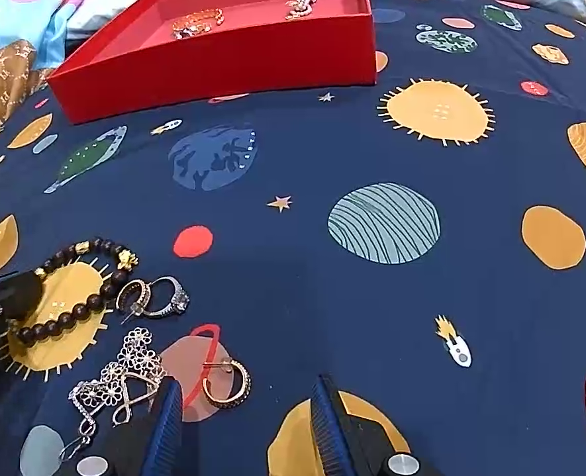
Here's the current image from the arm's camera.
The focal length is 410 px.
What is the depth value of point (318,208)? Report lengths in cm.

19.0 cm.

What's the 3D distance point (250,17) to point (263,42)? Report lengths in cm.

18.9 cm.

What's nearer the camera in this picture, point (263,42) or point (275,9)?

Point (263,42).

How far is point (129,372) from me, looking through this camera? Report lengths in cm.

14.5 cm.

